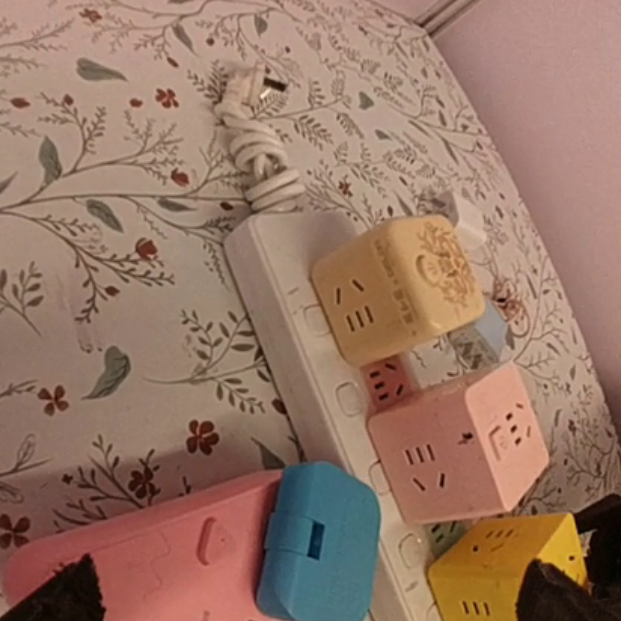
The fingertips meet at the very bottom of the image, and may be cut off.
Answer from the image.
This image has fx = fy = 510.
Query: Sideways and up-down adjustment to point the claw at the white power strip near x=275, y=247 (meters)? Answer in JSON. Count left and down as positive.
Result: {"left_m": 0.018, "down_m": -0.020}
